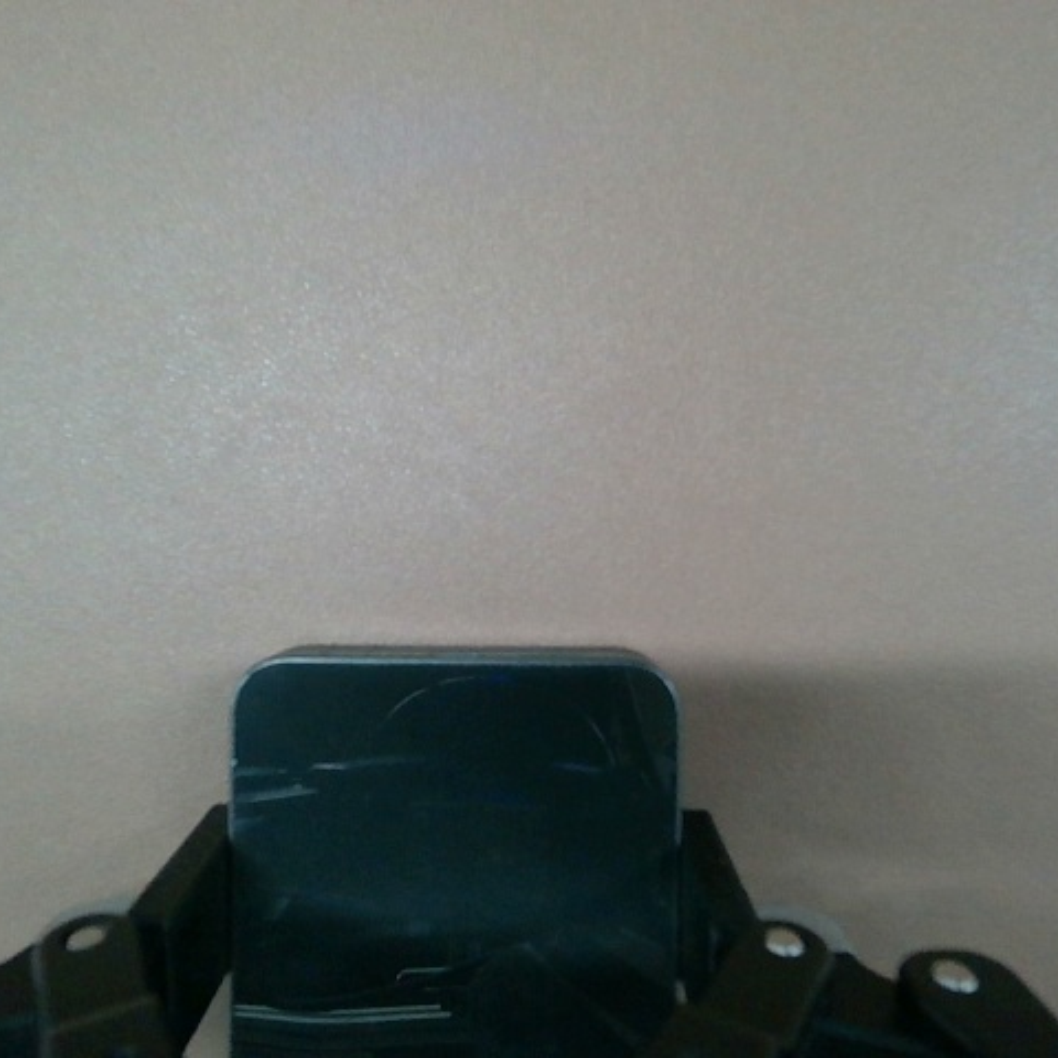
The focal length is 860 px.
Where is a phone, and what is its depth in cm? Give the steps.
Location: (457, 816)
Endpoints: (234, 853), (677, 853)
Apparent span = 677 - 234 = 443 px
Real span ≈ 6.8 cm
Distance = focal length · real span / apparent span = 860 · 6.8 / 443 = 13.2 cm
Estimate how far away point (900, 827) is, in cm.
14.9
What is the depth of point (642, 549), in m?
0.152
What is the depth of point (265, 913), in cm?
13.1
